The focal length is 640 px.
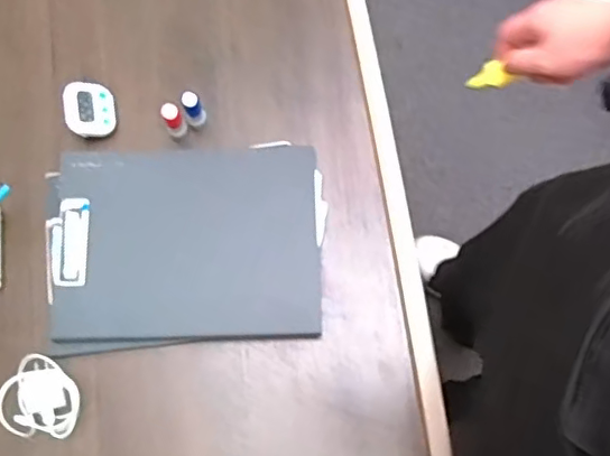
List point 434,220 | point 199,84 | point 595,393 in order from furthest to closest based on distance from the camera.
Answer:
point 434,220, point 199,84, point 595,393

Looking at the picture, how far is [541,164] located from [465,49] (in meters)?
0.34

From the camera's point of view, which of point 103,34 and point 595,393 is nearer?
point 595,393

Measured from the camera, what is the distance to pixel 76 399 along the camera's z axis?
28.16 inches

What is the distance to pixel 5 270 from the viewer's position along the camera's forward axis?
781mm

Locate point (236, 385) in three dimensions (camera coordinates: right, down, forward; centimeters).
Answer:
(-8.1, 18.5, 74.2)

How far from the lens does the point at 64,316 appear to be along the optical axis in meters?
0.74

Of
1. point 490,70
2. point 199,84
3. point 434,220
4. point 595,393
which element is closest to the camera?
point 595,393

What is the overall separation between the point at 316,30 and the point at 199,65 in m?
0.17

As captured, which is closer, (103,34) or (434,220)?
(103,34)

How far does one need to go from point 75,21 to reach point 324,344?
0.54 metres

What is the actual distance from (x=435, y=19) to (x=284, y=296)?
1.13 meters

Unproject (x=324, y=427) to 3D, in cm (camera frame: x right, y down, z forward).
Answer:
(2.3, 23.0, 73.3)

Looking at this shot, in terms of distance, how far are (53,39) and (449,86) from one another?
105.5cm

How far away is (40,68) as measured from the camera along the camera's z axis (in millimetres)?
871

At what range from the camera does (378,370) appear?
0.74 meters

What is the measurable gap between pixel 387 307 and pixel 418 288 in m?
0.05

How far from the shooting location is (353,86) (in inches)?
34.02

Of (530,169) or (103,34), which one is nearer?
(103,34)

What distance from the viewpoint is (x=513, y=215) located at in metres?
0.70

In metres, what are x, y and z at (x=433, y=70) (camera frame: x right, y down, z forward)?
(0.316, -0.390, 1.654)

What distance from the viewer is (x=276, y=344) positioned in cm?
75.0

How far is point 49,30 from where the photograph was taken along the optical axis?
2.811 ft
